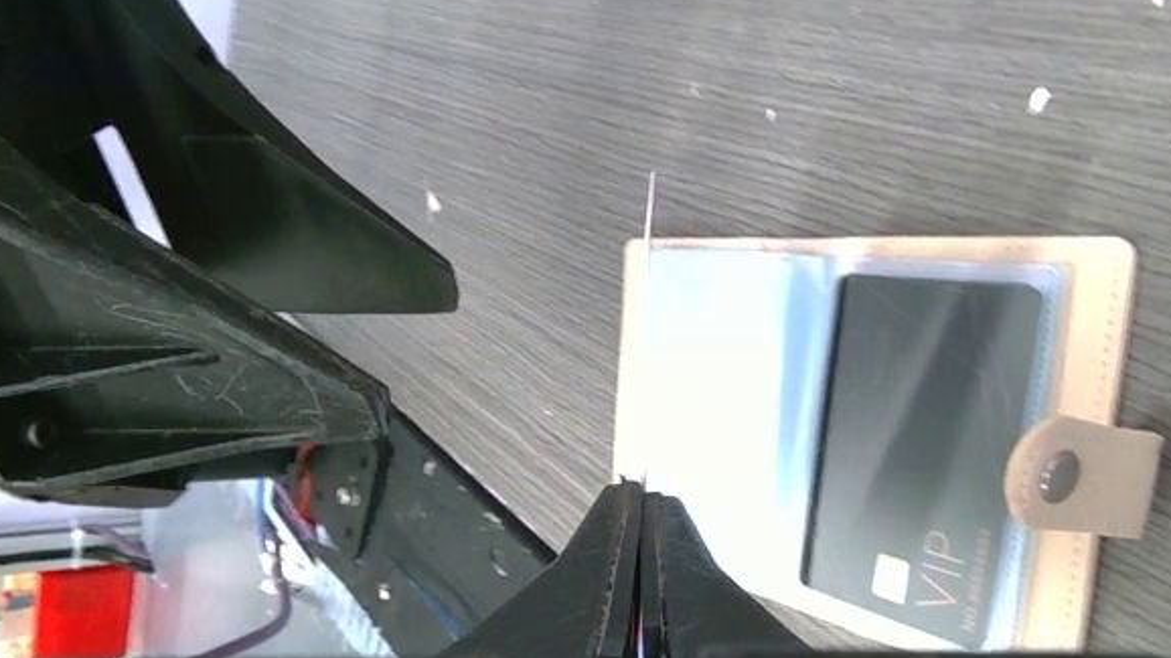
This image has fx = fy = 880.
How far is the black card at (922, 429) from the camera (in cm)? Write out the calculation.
True size ~ 8.5 cm
Endpoints: (895, 618), (944, 281)
Size in the image = sqrt((944 - 895)**2 + (618 - 281)**2) = 341 px
Depth = focal length * true size / size in the image = 880 * 8.5 / 341 = 21.9 cm
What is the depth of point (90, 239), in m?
0.16
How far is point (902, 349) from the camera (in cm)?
22.0
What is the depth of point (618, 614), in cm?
9.3
